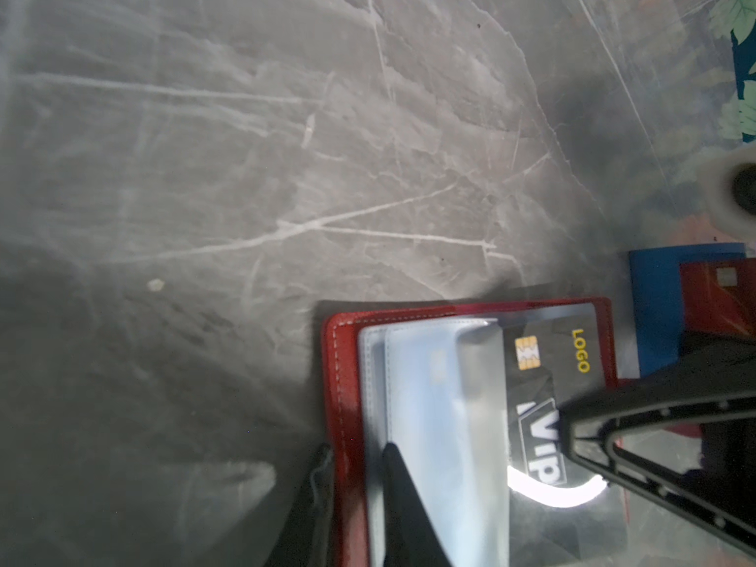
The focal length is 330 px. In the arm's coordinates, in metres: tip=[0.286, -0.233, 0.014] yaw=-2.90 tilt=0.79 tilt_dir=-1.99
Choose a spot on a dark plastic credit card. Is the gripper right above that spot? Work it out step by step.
Dark plastic credit card: pixel (539, 386)
Where the gripper would land: (367, 458)
Gap right in the picture ≈ 0.069 m
Gap up in the picture ≈ 0.013 m
Picture right, in the arm's axes = (cos(yaw), sin(yaw)) = (cos(-2.90), sin(-2.90)) = (-0.971, -0.239)
Picture up, in the arm's axes = (-sin(yaw), cos(yaw)) = (0.239, -0.971)
Move = gap right × picture right + gap up × picture up = 0.069 × (-0.971, -0.239) + 0.013 × (0.239, -0.971) = (-0.064, -0.029) m
Goal = tip + move = (0.286, -0.233) + (-0.064, -0.029) = (0.222, -0.262) m
Distance to move = √((-0.064)² + (-0.029)²) = 0.070 m
Lined up (within 0.02 m)? 0.070 ≥ 0.02, so no
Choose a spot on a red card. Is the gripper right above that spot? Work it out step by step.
Red card: pixel (724, 299)
Where the gripper would land: (367, 458)
Gap right in the picture ≈ 0.233 m
Gap up in the picture ≈ 0.046 m
Picture right, in the arm's axes = (cos(yaw), sin(yaw)) = (cos(-2.90), sin(-2.90)) = (-0.971, -0.239)
Picture up, in the arm's axes = (-sin(yaw), cos(yaw)) = (0.239, -0.971)
Move = gap right × picture right + gap up × picture up = 0.233 × (-0.971, -0.239) + 0.046 × (0.239, -0.971) = (-0.215, -0.100) m
Goal = tip + move = (0.286, -0.233) + (-0.215, -0.100) = (0.071, -0.333) m
Distance to move = √((-0.215)² + (-0.100)²) = 0.237 m
Lined up (within 0.02 m)? 0.237 ≥ 0.02, so no
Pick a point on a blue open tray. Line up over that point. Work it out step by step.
Blue open tray: pixel (652, 309)
Where the gripper would land: (367, 458)
Gap right in the picture ≈ 0.215 m
Gap up in the picture ≈ 0.041 m
Picture right, in the arm's axes = (cos(yaw), sin(yaw)) = (cos(-2.90), sin(-2.90)) = (-0.971, -0.239)
Picture up, in the arm's axes = (-sin(yaw), cos(yaw)) = (0.239, -0.971)
Move = gap right × picture right + gap up × picture up = 0.215 × (-0.971, -0.239) + 0.041 × (0.239, -0.971) = (-0.199, -0.091) m
Goal = tip + move = (0.286, -0.233) + (-0.199, -0.091) = (0.087, -0.324) m
Distance to move = √((-0.199)² + (-0.091)²) = 0.219 m
Lined up to begin with (within 0.02 m)? 0.219 ≥ 0.02, so no
